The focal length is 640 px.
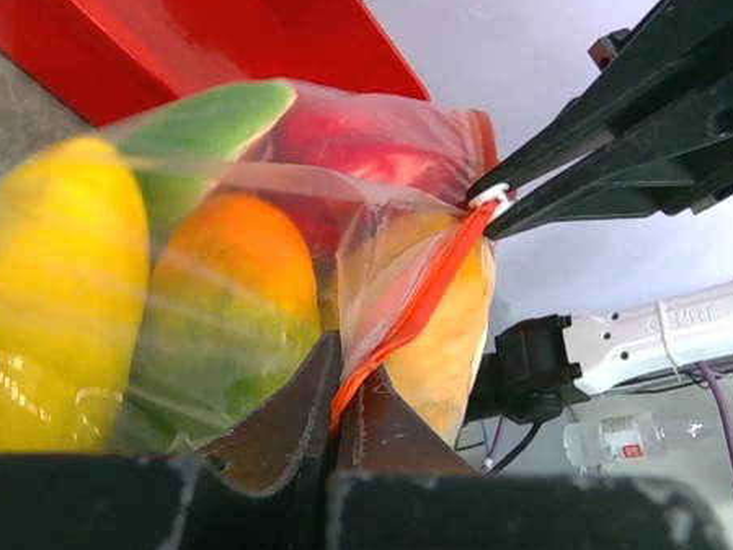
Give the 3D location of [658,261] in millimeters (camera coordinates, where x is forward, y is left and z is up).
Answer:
(839, -388, 17)

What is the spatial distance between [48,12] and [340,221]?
235mm

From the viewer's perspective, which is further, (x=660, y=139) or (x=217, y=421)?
(x=660, y=139)

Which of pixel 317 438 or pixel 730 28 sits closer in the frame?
pixel 317 438

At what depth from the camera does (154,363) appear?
16.3 cm

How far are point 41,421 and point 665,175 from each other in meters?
0.200

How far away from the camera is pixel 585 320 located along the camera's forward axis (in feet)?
1.844

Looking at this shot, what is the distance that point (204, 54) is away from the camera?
1.619ft

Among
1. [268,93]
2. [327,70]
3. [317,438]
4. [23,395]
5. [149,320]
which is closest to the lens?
[317,438]

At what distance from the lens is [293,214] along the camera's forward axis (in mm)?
187

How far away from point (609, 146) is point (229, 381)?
137mm

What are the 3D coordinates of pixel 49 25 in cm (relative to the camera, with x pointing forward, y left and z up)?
(33.1, 16.5, 13.0)

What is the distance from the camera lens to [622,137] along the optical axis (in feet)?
0.653

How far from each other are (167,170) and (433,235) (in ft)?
0.262

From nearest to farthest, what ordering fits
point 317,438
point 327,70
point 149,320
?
point 317,438 → point 149,320 → point 327,70

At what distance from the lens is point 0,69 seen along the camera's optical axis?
1.128 feet

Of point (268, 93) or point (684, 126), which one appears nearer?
point (684, 126)

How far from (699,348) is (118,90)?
46.0 cm

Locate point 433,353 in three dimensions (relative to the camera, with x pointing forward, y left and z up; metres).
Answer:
(0.176, -0.018, -0.022)

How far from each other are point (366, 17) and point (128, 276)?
50.6 centimetres

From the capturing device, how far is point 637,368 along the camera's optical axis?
0.530 m

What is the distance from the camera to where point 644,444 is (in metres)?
0.893

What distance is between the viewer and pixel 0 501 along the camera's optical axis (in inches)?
1.29
